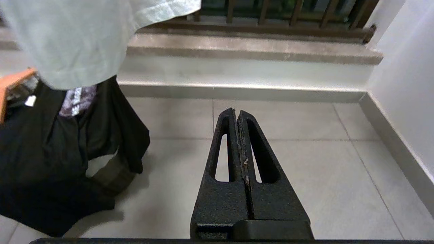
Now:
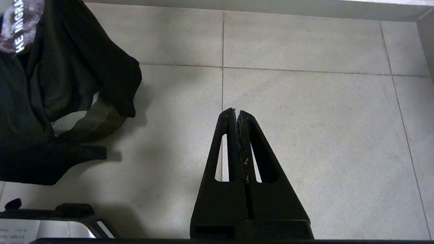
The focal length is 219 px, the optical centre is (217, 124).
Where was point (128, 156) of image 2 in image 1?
[130, 215]
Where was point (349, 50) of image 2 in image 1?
[313, 123]
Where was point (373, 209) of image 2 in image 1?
out of view
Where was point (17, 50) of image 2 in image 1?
[72, 114]
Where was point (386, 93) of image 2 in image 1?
[350, 154]
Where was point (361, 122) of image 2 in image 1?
[335, 177]
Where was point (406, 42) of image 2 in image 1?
[355, 117]
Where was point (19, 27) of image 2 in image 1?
[77, 101]
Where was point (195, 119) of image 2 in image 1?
[191, 181]
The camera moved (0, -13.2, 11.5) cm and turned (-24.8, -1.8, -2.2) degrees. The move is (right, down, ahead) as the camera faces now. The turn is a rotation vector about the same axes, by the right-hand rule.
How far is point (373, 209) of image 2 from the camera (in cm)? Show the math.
In image 1: out of view, so can't triangulate
Depth ~ 63.4 cm
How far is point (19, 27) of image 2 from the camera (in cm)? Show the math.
In image 1: (77, 101)
Lens distortion: small
Without the rotation = (77, 101) rotated by (24.8, 1.8, 2.2) degrees = (68, -11)
Disparity in x = 68 - 19 = 49 px
Pixels from centre = 68 - 217 = -149 px
Depth = (focal length * move right - pixels from centre * move ahead) / disparity = (219 * 0 - (-149) * 11.5) / 49 = (0 - (-1713.5)) / 49 = 1713.5 / 49 = 35.0 cm
